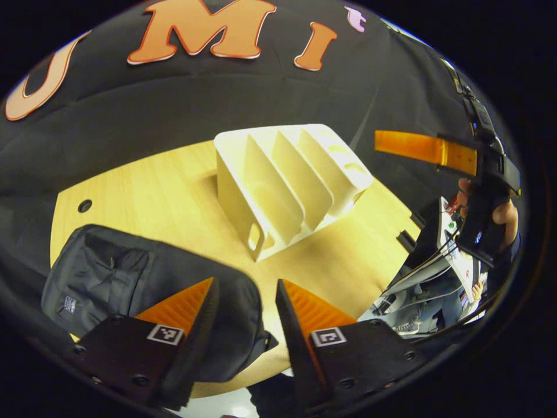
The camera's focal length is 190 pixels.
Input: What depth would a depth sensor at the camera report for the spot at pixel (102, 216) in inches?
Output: 13.2in
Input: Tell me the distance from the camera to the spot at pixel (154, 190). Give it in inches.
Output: 17.2in
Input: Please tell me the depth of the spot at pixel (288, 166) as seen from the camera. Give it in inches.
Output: 17.7in
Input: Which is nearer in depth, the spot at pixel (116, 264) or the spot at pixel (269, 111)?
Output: the spot at pixel (116, 264)
